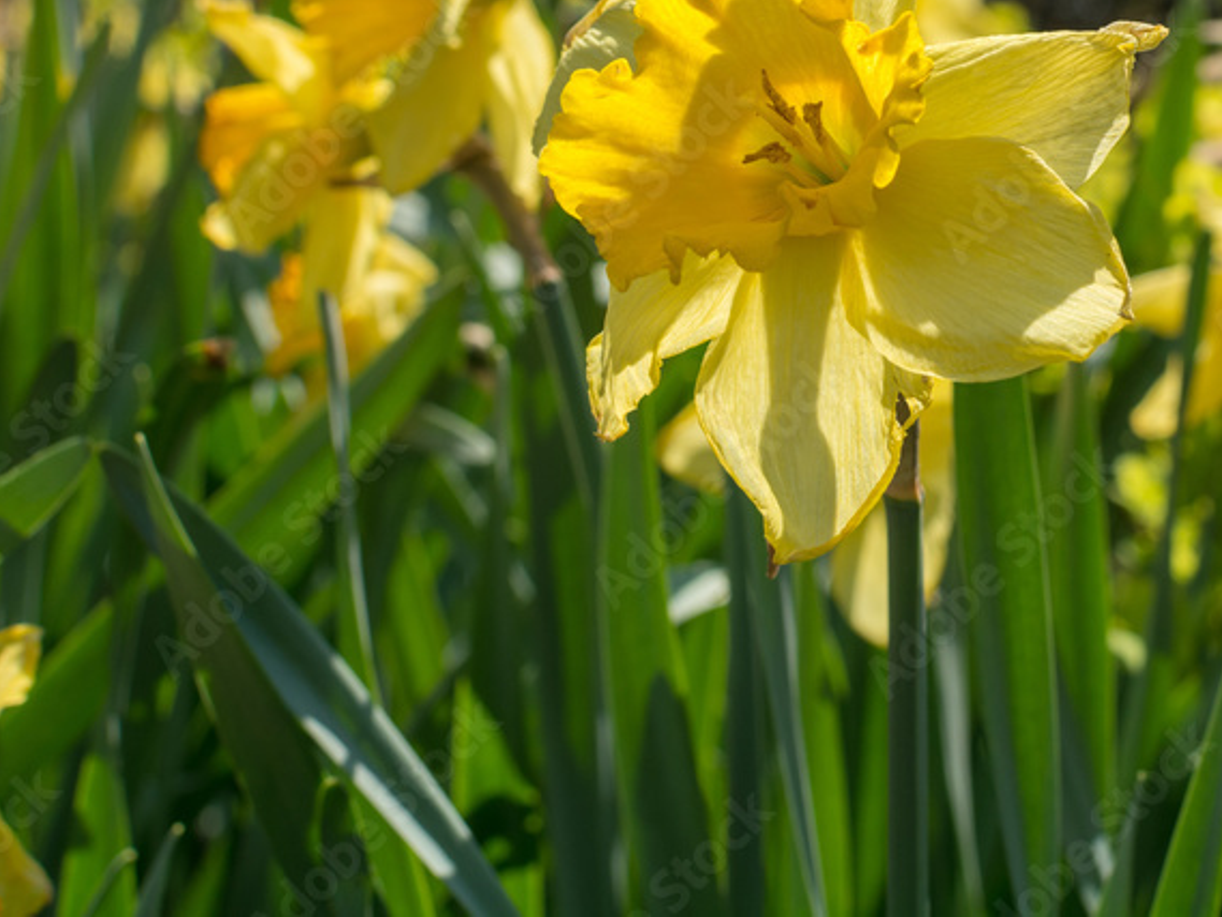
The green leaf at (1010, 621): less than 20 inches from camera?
Yes.
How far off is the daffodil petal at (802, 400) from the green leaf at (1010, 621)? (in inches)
Around 2.9 inches.
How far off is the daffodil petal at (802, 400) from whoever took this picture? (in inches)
Around 9.0 inches.
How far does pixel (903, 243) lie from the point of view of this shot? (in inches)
Around 9.0 inches.
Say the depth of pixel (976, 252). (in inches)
Around 8.8 inches.
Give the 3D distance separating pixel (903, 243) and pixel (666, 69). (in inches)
Around 1.4 inches.
